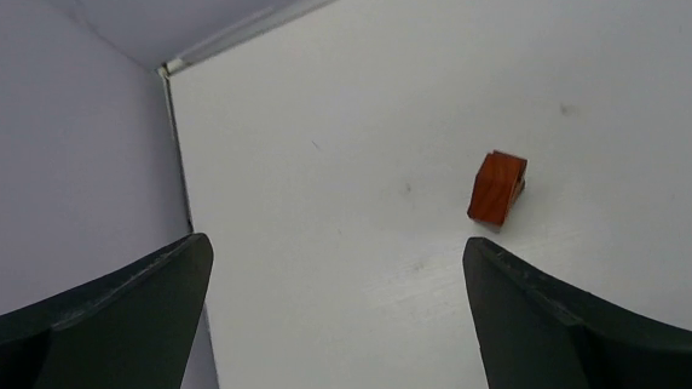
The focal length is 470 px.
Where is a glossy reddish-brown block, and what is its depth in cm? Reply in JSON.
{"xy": [500, 182], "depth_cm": 40.1}
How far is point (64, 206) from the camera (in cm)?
50.8
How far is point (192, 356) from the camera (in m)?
0.60
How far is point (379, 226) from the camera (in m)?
0.55
